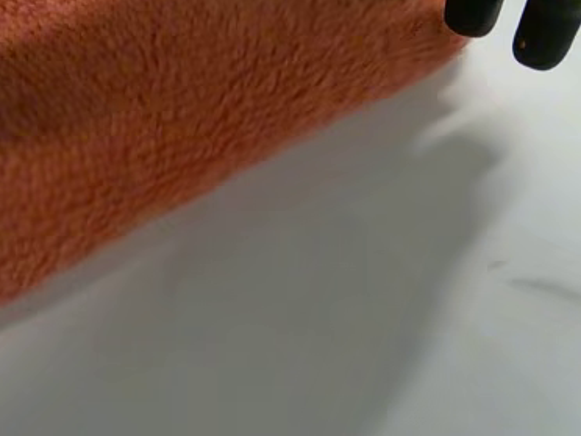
(1) is the spot at pixel (488, 141) nearer to camera compared to the spot at pixel (222, 432)
Answer yes or no.
Solution: No
(2) Quick one: depth of the spot at pixel (286, 308) in centimetres?
Solution: 12.0 cm
(3) Depth to the spot at pixel (206, 328), please. In centimetres, please.
Solution: 11.1 cm
(4) What depth would a depth sensor at the camera report for the spot at pixel (367, 305) in centimetres?
Solution: 12.8 cm
(5) Please report the distance between the lens and the spot at pixel (310, 142). In centimetres, please.
Solution: 15.8 cm
(6) Where along the depth axis is the spot at pixel (500, 269), counting from the camera in centimetres?
Solution: 15.0 cm
